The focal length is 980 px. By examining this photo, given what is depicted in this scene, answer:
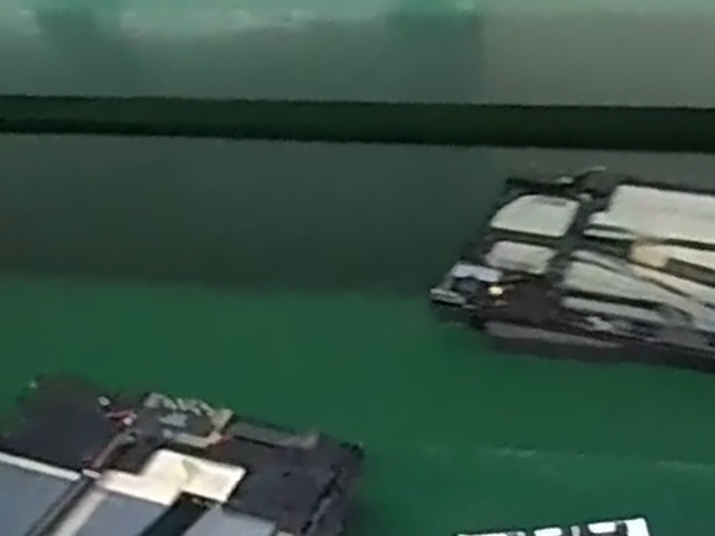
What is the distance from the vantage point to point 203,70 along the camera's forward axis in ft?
6.759

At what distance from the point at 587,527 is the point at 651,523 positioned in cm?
2.5

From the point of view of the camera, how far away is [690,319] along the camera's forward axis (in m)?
0.463

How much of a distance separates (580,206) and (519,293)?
0.092 meters

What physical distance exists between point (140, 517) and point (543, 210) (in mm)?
298

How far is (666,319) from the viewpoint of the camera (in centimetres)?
46.5

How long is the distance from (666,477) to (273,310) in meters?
0.220

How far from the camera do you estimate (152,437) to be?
15.09 inches

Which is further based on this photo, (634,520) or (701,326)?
(701,326)

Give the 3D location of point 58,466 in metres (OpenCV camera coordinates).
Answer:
(-0.110, 0.074, 0.379)

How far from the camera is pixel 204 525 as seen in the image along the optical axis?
34.5 cm

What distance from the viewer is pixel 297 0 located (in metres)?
1.752

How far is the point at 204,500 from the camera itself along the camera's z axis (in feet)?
1.162

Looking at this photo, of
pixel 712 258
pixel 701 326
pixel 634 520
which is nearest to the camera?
pixel 634 520

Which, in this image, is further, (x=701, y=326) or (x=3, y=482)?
(x=701, y=326)

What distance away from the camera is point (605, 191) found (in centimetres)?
56.7

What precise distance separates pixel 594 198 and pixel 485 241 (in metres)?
0.075

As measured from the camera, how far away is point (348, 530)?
39.0 cm

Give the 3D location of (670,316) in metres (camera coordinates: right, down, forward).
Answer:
(0.152, 0.024, 0.465)

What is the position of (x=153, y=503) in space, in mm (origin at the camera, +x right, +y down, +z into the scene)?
(-72, 84, 359)

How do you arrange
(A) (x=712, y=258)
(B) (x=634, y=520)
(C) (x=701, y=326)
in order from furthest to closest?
1. (A) (x=712, y=258)
2. (C) (x=701, y=326)
3. (B) (x=634, y=520)

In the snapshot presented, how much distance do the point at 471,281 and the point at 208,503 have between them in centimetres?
20.4
